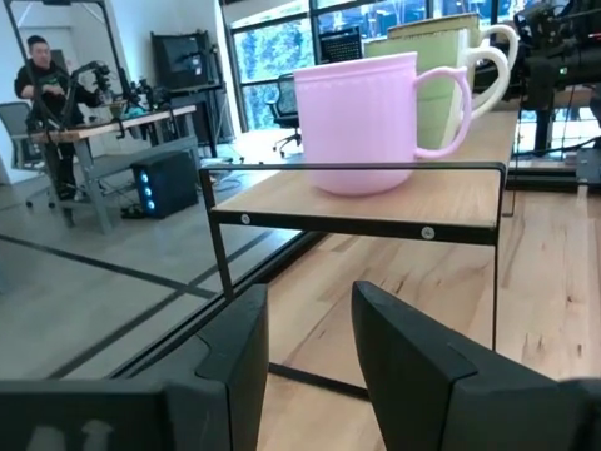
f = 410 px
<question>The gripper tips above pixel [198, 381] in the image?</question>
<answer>Yes.</answer>
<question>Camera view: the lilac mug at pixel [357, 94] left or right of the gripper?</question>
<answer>My answer: right.</answer>
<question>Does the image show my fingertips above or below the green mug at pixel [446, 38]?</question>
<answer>In the image, the fingertips are below the green mug at pixel [446, 38].</answer>
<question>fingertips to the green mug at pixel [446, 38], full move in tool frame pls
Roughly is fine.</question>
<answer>It's 12cm to the right, 9cm up and 25cm forward in the gripper's frame.</answer>
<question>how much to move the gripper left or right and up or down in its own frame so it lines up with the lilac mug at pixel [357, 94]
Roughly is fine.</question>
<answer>Shift 4cm to the right and 5cm up.</answer>
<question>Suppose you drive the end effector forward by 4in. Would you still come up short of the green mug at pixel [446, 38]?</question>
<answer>yes</answer>
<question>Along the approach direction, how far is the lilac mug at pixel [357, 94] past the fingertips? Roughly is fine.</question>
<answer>17cm in the pointing direction.</answer>
